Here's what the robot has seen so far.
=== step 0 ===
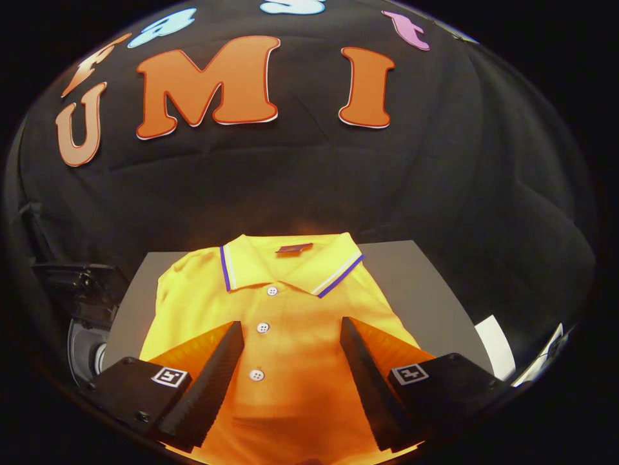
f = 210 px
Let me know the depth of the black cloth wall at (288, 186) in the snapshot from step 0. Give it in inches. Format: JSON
{"value_in": 26.6}
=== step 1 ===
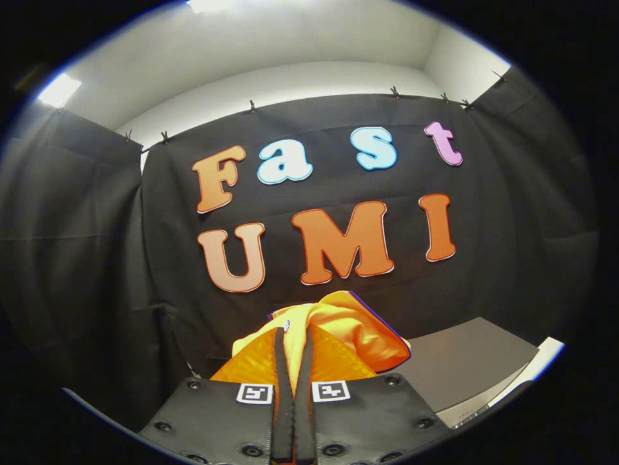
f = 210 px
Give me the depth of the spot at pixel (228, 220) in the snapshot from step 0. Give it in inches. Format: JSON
{"value_in": 27.3}
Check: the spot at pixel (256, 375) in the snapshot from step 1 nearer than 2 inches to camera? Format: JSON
{"value": false}
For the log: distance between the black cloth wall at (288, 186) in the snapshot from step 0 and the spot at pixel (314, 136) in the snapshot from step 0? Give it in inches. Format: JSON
{"value_in": 8.2}
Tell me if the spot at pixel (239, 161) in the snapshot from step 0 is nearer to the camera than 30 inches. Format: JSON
{"value": true}
